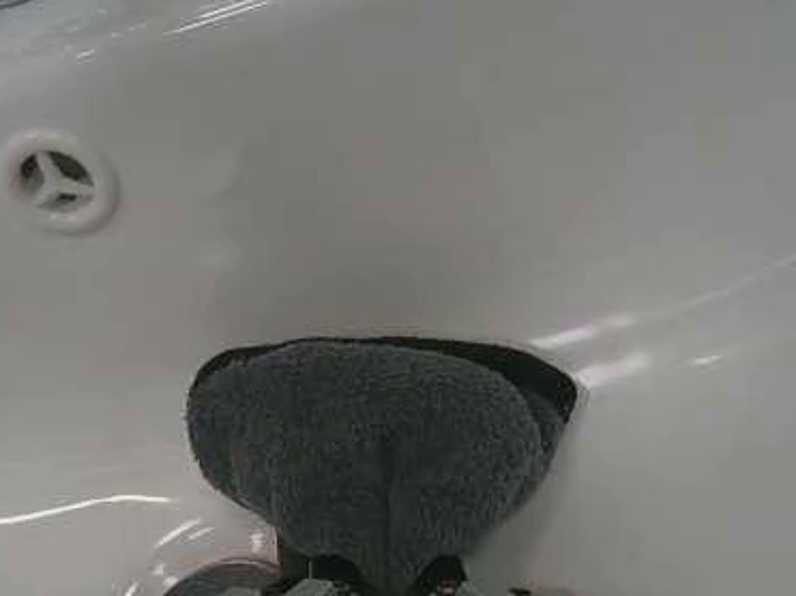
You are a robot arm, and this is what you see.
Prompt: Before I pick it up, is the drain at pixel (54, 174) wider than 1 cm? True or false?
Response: True.

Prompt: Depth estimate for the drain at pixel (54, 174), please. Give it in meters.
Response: 0.202 m or so.

